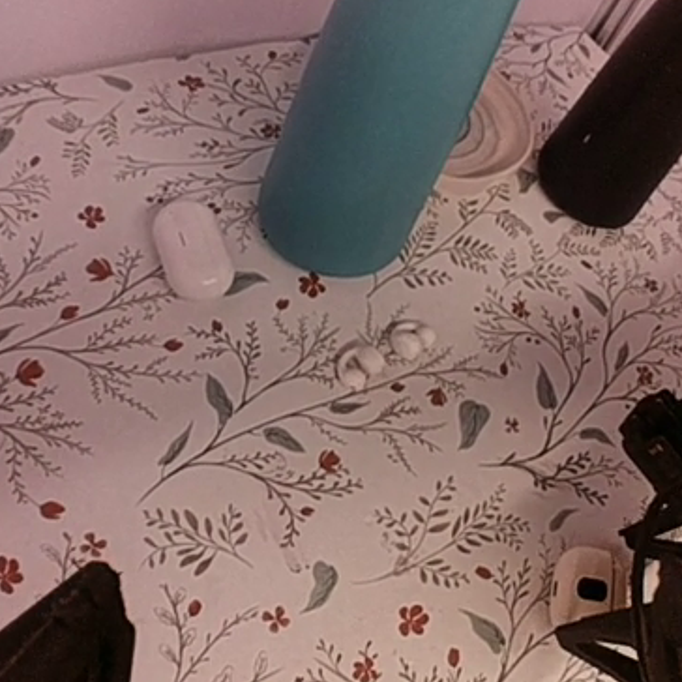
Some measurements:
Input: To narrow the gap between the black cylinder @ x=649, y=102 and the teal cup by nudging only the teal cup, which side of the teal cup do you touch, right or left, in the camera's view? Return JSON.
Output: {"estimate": "left"}
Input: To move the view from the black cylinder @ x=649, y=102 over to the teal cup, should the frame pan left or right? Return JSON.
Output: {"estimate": "left"}
